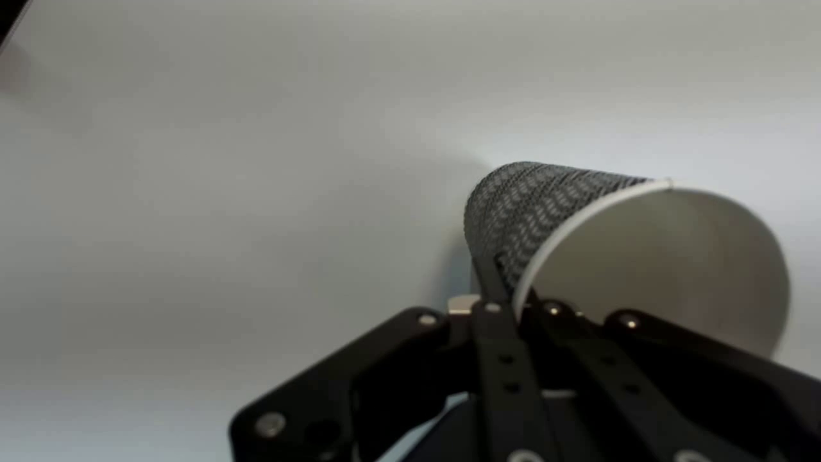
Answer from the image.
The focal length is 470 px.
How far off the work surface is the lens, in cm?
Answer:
It's 28 centimeters up.
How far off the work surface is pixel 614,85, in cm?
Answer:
Its height is 0 centimeters.
